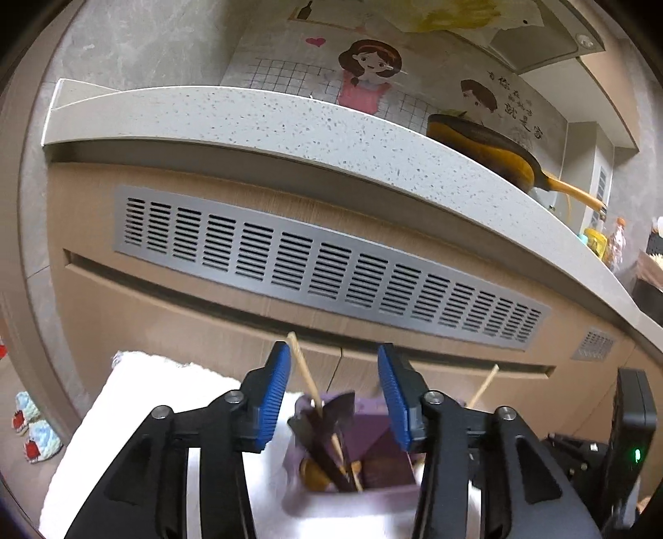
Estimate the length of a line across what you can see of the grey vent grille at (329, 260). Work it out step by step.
Real size ≈ 7.8 cm
Edge pixels: (317, 308), (337, 232)
Size in the image = √((337 - 317)² + (308 - 232)²) = 79 px
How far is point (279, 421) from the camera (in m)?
0.268
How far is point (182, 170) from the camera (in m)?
0.201
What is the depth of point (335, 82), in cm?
62.0
